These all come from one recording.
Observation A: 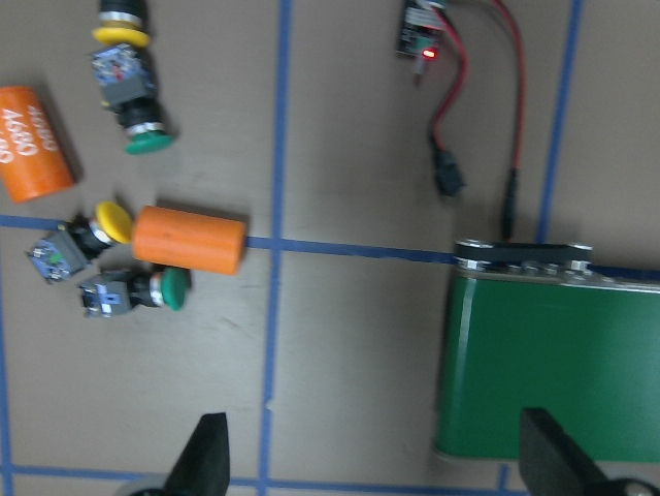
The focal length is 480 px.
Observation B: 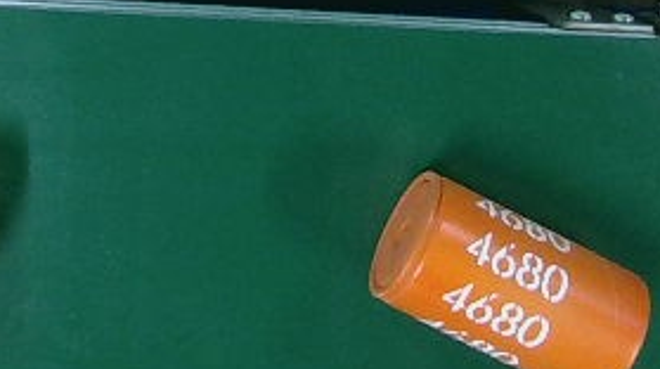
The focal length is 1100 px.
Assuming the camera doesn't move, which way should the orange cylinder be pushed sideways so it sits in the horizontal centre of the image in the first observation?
right
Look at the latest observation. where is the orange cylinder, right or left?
right
